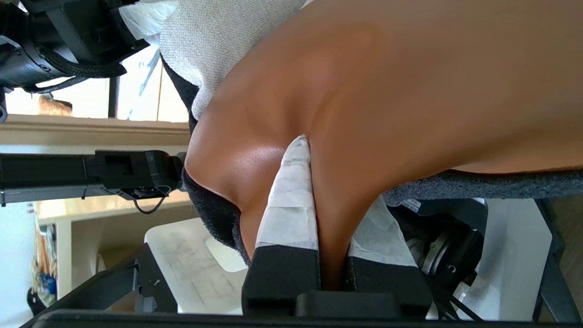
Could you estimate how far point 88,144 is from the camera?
1204 mm

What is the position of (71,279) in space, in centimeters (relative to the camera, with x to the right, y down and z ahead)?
(-60.2, 31.3, 78.8)

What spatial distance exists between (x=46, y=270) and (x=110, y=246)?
0.205 meters

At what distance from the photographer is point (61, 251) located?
73.8cm

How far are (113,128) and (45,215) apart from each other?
63.9 centimetres

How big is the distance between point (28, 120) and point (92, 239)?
1.874ft

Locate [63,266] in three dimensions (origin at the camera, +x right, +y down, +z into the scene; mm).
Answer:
(-594, 264, 752)

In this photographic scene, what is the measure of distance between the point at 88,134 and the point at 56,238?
60.8cm

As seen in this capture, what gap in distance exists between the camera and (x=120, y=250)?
1003mm

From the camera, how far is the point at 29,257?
0.839 m

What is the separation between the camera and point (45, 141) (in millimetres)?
1102

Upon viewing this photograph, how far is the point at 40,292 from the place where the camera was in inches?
31.35

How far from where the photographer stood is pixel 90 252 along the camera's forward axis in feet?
3.012

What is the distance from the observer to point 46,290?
78.3 cm

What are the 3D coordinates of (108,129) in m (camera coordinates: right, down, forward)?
(-0.780, -0.146, 1.231)

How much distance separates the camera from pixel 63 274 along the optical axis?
75.6 centimetres
